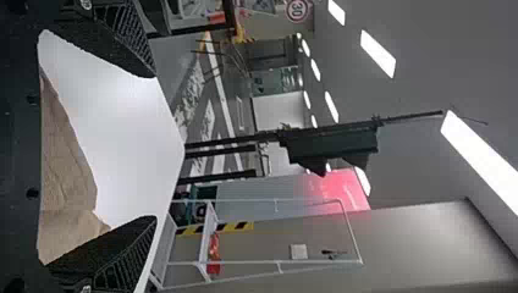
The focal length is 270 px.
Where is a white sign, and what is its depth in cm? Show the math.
Location: (299, 12)
Edge pixels: (286, 11), (308, 11)
Size in the image = 308 - 286 = 22 px
Physical size ~ 47.6 cm
Distance from the camera = focal length * physical size / size in the image = 270 * 47.6 / 22 = 584.2 cm
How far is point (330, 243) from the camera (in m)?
2.169
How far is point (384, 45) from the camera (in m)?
3.572
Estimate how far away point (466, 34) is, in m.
2.167
